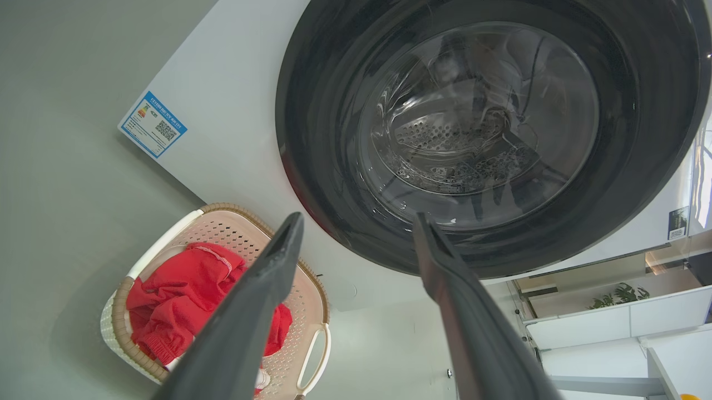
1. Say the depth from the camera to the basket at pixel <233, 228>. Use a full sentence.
The z-distance from the camera to the basket at pixel <233, 228> is 44.4 cm.
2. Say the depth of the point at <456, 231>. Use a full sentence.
The z-distance from the camera to the point at <456, 231> is 45.9 cm.
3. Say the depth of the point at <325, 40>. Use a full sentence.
The z-distance from the camera to the point at <325, 40> is 27.2 cm.
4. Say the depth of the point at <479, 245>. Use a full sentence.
The z-distance from the camera to the point at <479, 245> is 45.2 cm.
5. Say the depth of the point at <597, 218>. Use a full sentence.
The z-distance from the camera to the point at <597, 218> is 35.6 cm.
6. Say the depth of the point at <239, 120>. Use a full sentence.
The z-distance from the camera to the point at <239, 120> is 36.7 cm.
